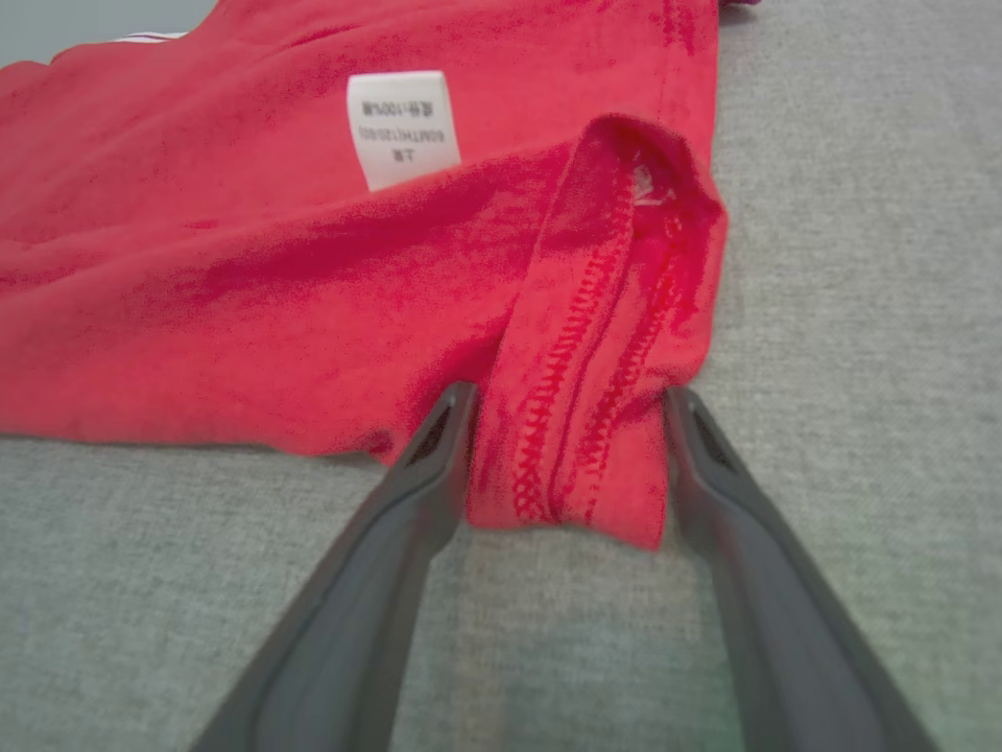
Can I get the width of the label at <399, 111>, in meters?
0.023 meters
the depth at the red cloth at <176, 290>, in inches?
4.7 inches
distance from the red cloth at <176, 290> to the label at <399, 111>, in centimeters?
6.9 centimeters
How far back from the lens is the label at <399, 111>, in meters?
0.107 meters
